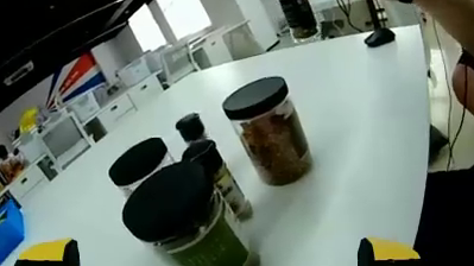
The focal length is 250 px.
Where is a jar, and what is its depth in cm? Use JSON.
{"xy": [260, 109], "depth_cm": 27.5}
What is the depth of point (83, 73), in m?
6.449
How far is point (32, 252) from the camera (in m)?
0.076
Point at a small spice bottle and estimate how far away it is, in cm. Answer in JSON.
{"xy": [202, 153], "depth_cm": 26.1}
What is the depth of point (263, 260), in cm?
23.1
